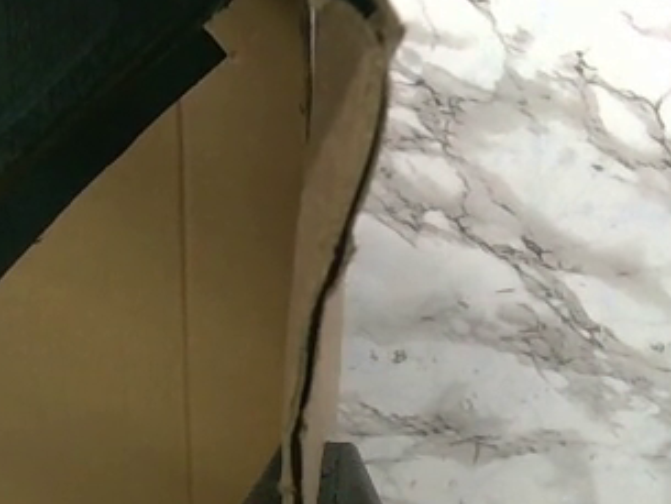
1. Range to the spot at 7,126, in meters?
0.090 m
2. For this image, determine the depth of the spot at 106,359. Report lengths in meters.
0.321 m
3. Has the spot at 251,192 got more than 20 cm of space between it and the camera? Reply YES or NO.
YES
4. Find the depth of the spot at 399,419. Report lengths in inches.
16.6 in
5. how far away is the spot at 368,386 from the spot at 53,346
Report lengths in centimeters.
16.6 cm
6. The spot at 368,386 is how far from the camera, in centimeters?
43.0 cm
